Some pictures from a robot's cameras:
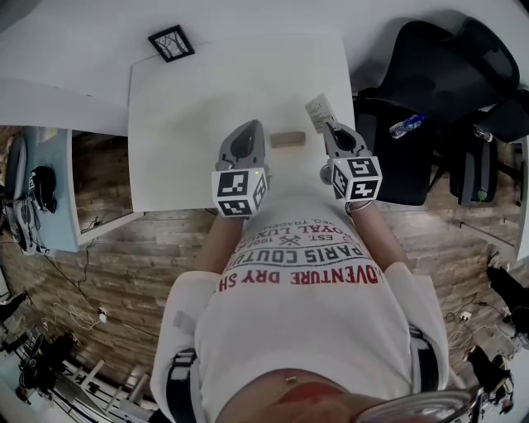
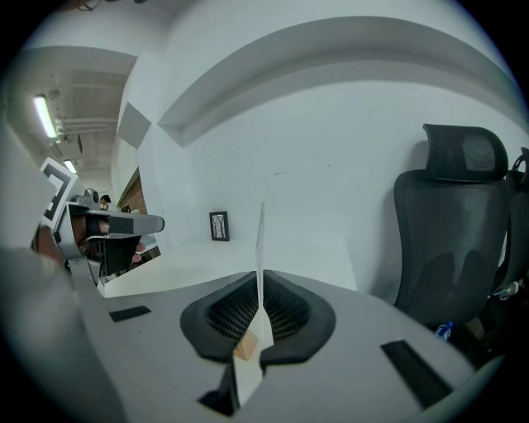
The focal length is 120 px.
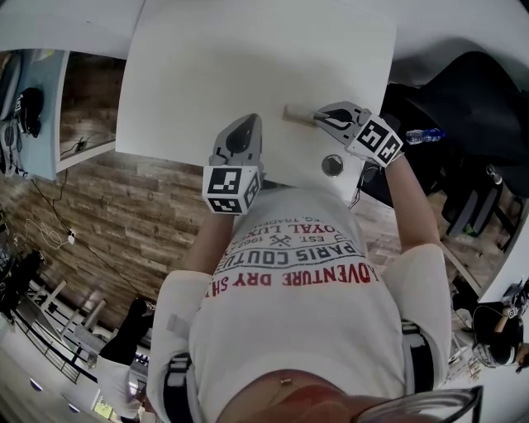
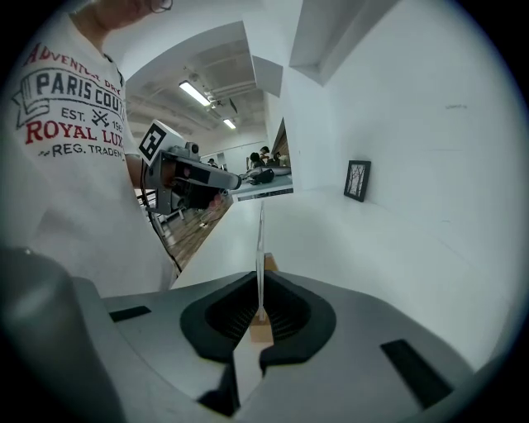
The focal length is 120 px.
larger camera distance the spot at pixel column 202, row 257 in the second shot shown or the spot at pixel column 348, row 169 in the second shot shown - the spot at pixel column 202, row 257 in the second shot shown
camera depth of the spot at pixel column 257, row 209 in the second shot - 0.530 m
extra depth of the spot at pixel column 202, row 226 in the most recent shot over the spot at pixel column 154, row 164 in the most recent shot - 2.130 m
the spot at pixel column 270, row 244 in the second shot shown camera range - 0.518 m
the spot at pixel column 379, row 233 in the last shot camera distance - 0.239 m
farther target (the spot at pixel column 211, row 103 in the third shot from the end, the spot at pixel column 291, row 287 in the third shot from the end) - the spot at pixel column 211, row 103 in the third shot from the end
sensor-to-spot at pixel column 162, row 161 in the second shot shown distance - 0.555 m
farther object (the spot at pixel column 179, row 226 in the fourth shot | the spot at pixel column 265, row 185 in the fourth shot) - the spot at pixel column 179, row 226 in the fourth shot
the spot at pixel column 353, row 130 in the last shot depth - 0.387 m
